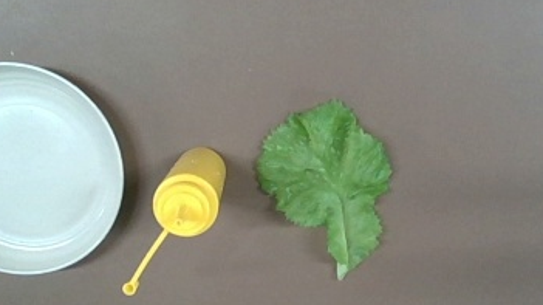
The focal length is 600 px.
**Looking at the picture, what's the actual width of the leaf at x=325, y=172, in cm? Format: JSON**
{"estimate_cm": 13.7}

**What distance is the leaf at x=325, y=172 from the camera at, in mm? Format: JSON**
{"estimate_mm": 547}

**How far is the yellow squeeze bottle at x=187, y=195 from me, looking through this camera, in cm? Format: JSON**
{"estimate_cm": 43.0}

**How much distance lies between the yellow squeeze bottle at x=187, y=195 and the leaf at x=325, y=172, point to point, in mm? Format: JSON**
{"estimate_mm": 157}

